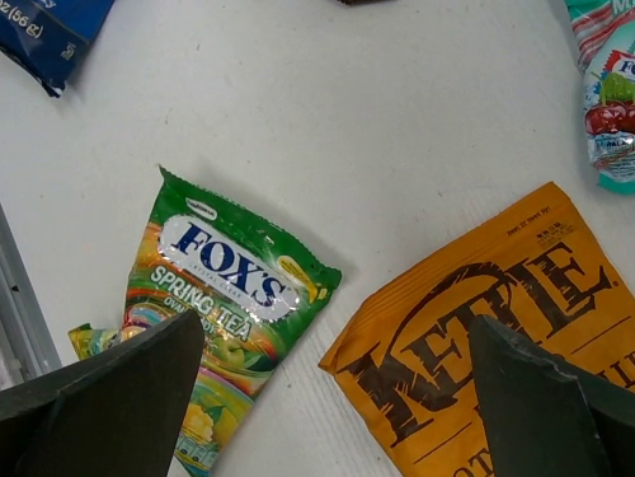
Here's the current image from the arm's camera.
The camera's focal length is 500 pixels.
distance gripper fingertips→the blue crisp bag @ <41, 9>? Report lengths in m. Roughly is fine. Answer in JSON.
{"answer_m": 0.34}
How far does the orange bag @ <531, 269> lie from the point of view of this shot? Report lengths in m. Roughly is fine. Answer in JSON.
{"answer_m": 0.27}
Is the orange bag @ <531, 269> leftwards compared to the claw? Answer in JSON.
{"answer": false}
